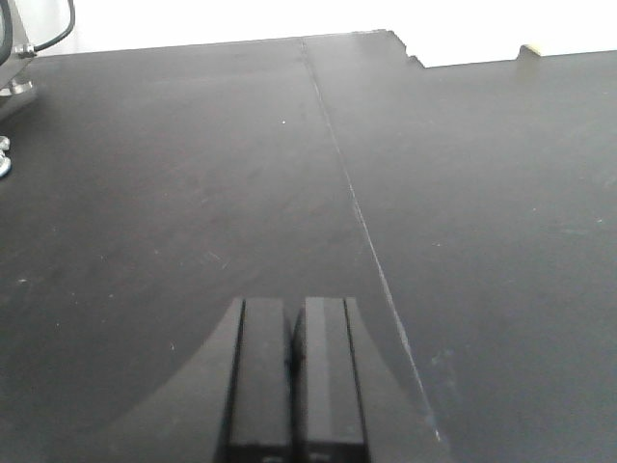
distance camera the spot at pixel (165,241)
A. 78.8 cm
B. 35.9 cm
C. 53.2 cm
B
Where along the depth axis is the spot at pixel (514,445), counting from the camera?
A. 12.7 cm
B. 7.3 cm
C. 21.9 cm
C
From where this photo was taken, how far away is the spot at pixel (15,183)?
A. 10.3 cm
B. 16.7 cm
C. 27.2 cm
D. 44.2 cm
D
